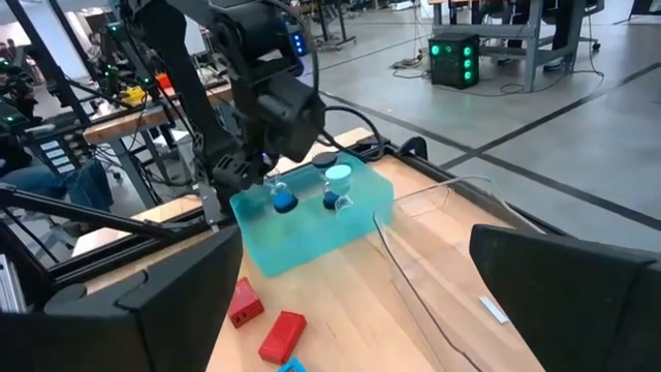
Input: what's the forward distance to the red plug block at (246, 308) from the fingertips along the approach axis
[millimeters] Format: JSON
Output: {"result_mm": 267}
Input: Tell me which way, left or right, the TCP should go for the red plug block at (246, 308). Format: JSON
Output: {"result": "left"}
